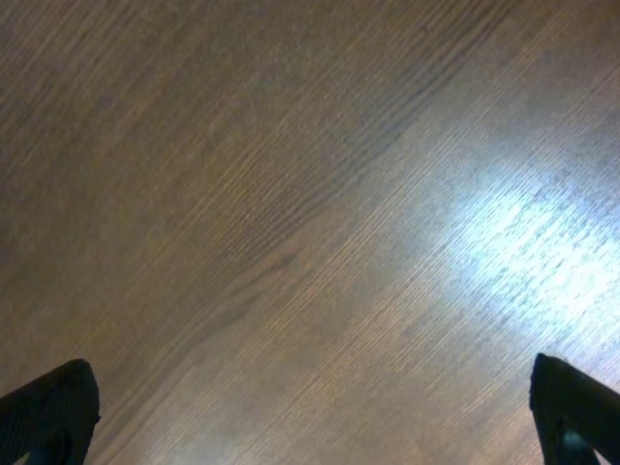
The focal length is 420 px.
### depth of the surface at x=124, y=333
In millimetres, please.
About 283 mm from the camera.

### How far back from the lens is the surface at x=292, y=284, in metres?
0.289 m, roughly.

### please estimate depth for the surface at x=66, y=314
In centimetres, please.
Close to 27.7 cm.

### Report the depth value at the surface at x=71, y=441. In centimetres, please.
It's roughly 8.4 cm from the lens.

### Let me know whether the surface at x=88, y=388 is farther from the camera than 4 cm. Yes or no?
Yes

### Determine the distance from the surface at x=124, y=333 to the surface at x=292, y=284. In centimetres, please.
My estimate is 12.0 cm.

